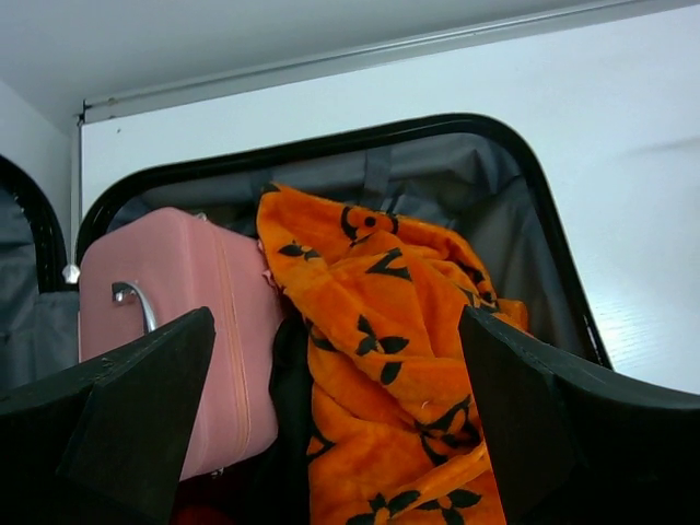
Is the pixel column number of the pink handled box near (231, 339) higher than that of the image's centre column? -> no
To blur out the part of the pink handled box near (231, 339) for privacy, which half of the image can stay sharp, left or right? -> right
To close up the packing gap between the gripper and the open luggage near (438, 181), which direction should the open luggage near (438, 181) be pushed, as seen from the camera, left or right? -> left
